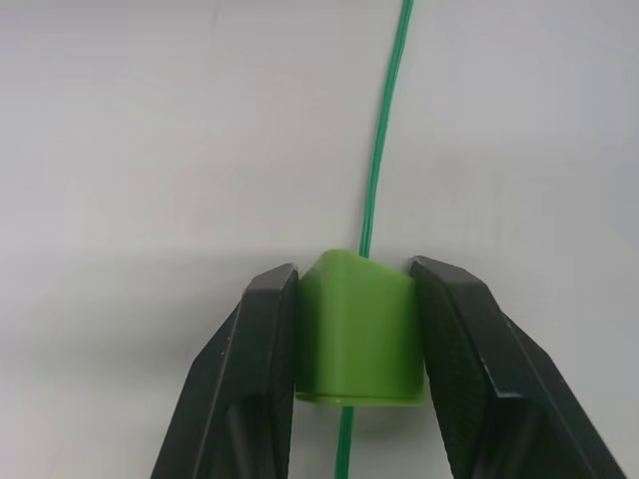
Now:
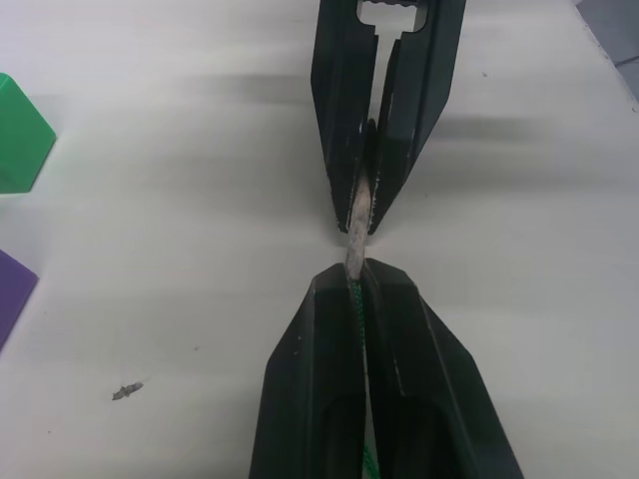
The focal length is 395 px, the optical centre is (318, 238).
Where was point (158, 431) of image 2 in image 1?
out of view
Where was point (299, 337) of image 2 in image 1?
on the gripper
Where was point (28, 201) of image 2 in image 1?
out of view
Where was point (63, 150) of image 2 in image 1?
out of view
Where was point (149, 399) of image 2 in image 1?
out of view
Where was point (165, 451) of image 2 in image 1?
out of view
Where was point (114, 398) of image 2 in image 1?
out of view
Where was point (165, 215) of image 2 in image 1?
out of view
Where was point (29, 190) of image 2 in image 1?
out of view
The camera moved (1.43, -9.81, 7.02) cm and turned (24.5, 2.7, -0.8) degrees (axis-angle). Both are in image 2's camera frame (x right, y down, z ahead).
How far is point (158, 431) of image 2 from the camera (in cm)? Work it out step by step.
Match in image 1: out of view, so can't triangulate
Depth by eye ≈ 9.1 cm
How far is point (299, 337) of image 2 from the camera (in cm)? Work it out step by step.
Match in image 1: it moves with the camera, so can't triangulate
Depth by eye ≈ 6.9 cm
